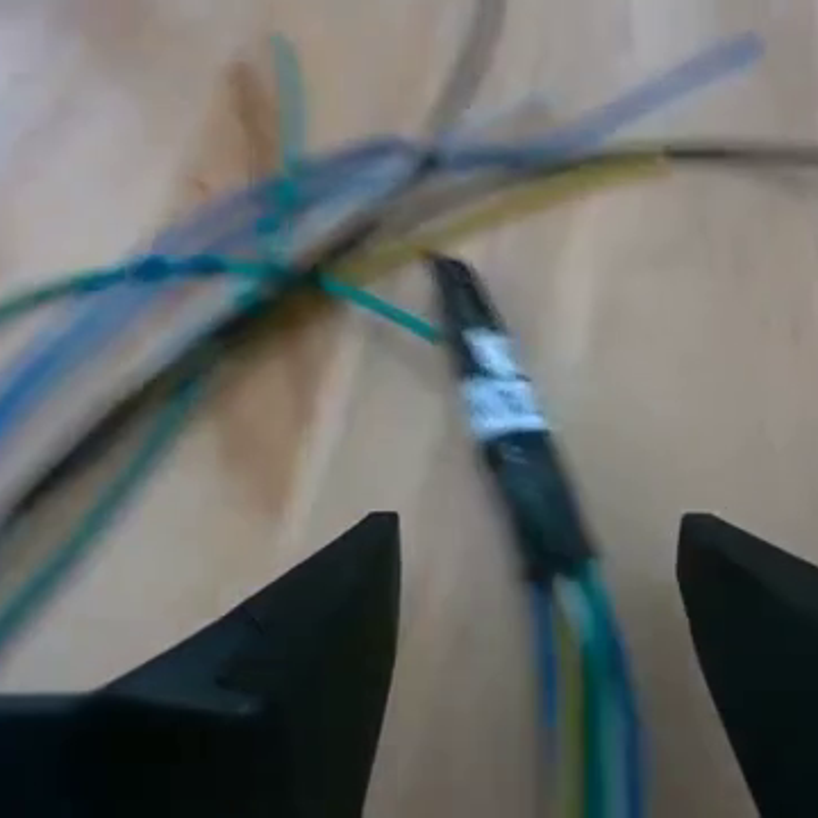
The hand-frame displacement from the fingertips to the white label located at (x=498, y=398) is 6 mm to the left, 13 mm up and 29 mm forward.
